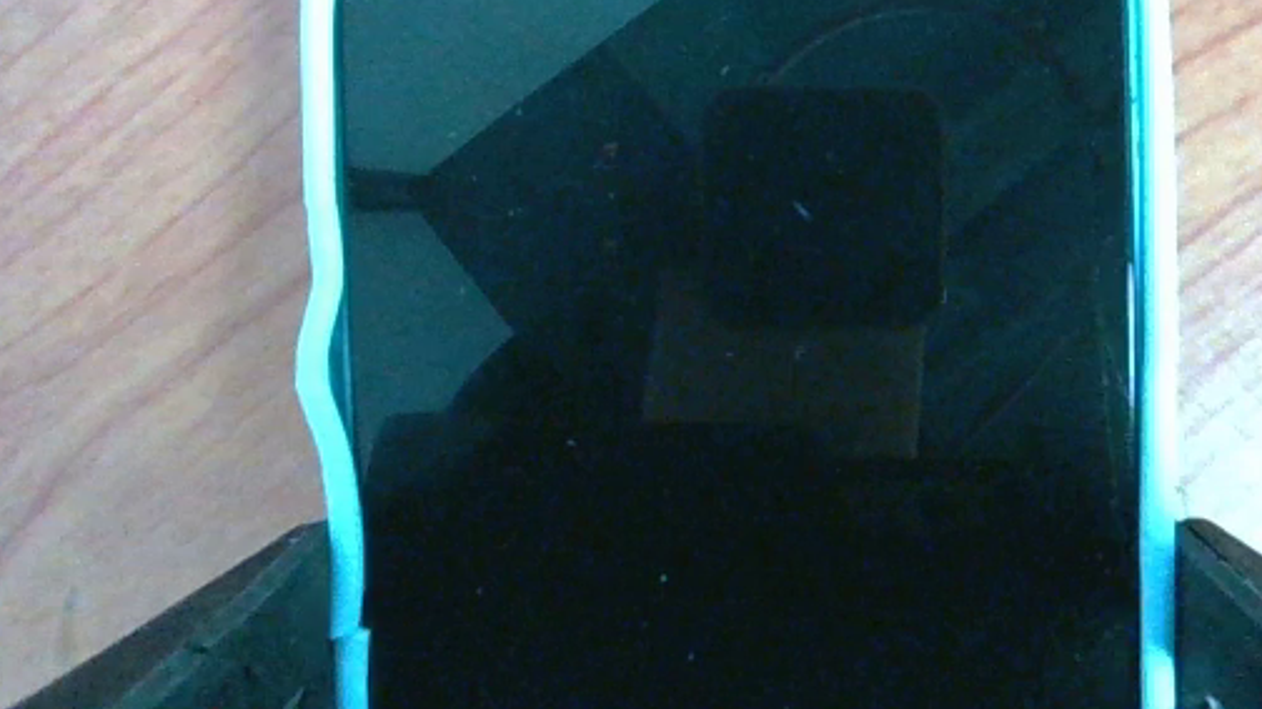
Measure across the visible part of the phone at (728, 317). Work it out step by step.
Real size ≈ 8.0 cm
Opposite edges: (306, 317), (1175, 319)
Apparent size = sqrt((1175 - 306)^2 + (319 - 317)^2) = 869 px
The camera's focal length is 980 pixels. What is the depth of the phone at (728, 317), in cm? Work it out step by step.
Depth = focal length * real size / apparent size = 980 * 8.0 / 869 = 9.0 cm
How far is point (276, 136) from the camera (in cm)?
9.8
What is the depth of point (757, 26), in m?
0.091
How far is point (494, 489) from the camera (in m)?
0.089
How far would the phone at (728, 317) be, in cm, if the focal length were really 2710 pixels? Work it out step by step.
Depth = focal length * real size / apparent size = 2710 * 8.0 / 869 = 24.9 cm
